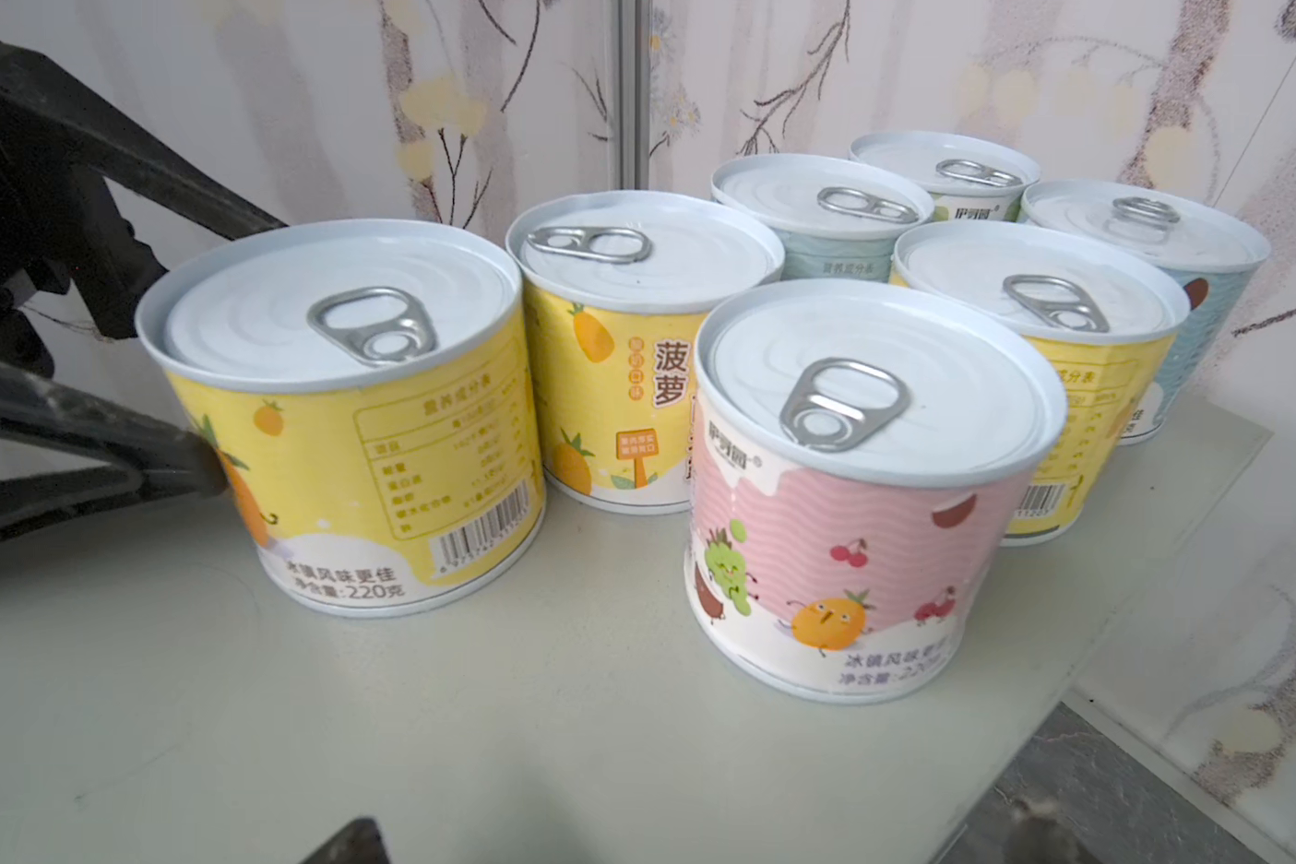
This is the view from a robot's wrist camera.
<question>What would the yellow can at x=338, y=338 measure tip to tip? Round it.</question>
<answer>9cm</answer>
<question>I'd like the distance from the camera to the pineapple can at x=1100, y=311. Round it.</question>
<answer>16cm</answer>
